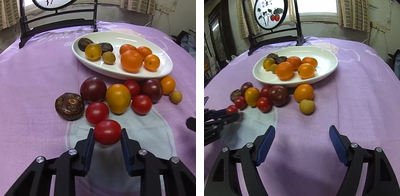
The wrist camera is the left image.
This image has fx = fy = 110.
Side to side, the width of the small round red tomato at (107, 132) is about 3 cm.
